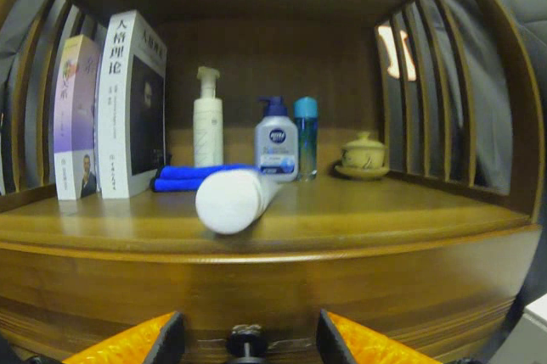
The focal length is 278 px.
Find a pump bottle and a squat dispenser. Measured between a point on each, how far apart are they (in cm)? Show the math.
Pump bottle: pixel (206, 119), depth ≈ 37.3 cm
Squat dispenser: pixel (276, 149), depth ≈ 38.1 cm
Difference in the image plane ≈ 11.1 cm
Depth difference = 38.1 - 37.3 = 0.8 cm
Distance = √(difference in the image plane² + depth difference²) = √(11.1² + 0.8²) = 11.1 cm
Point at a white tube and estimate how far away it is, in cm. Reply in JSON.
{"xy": [234, 201], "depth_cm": 15.0}
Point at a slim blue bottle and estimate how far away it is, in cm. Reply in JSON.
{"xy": [306, 136], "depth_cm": 40.5}
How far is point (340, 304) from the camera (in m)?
0.16
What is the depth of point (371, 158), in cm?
40.0
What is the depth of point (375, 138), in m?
0.51
